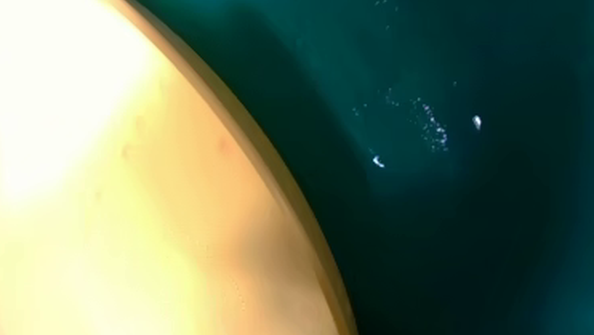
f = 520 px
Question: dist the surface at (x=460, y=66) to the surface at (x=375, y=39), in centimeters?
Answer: The distance is about 1.3 centimeters.

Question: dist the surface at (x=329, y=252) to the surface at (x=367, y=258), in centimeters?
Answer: The distance is about 0.7 centimeters.

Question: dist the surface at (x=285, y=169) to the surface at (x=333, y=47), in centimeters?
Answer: The distance is about 2.2 centimeters.

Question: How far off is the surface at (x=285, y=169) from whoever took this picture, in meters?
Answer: That's 0.090 meters.

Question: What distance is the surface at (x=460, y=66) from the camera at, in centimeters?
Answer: Approximately 7.5 centimeters.

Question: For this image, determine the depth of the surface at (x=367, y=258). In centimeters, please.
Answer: Estimated at 8.9 centimeters.

